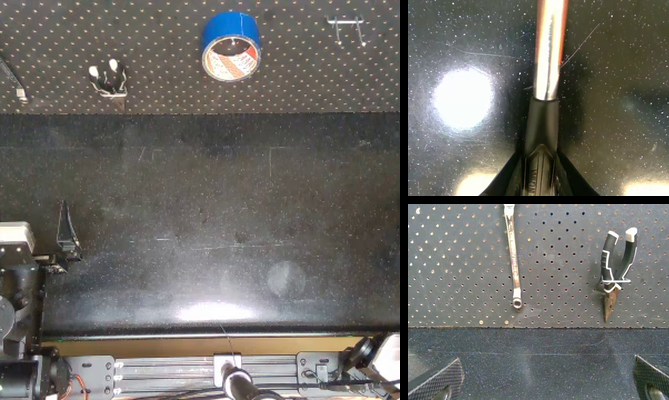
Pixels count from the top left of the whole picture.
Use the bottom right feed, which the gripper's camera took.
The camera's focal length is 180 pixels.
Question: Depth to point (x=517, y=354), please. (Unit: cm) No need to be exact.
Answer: It's about 30 centimeters away.

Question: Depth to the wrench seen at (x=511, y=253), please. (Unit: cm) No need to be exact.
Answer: It's about 31 centimeters away.

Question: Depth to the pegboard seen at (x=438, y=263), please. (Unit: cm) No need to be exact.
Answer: It's about 33 centimeters away.

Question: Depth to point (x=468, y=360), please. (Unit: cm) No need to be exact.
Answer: It's about 30 centimeters away.

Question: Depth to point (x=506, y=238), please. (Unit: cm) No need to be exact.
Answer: It's about 31 centimeters away.

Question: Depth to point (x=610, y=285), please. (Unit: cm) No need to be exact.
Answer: It's about 29 centimeters away.

